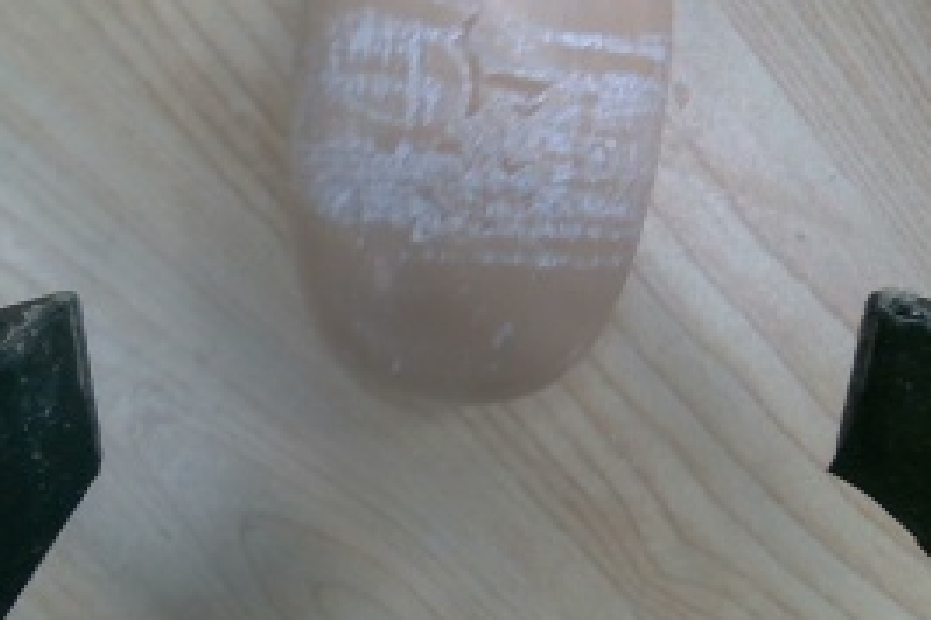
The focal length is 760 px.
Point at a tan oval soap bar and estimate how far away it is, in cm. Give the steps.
Location: (484, 50)
Edges: (292, 136), (659, 136)
Apparent size = 659 − 292 = 367 px
Actual size ≈ 5.6 cm
Depth = focal length × actual size ÷ apparent size = 760 × 5.6 ÷ 367 = 11.6 cm
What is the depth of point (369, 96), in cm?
10.8
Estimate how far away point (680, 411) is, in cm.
15.1
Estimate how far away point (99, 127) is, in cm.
13.3
